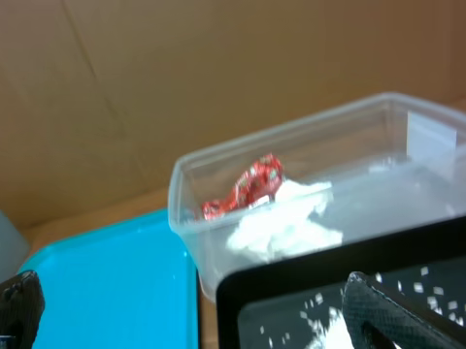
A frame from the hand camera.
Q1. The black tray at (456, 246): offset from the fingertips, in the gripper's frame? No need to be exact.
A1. 24 cm right, 11 cm down, 16 cm forward

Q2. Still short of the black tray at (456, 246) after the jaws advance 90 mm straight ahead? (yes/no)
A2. yes

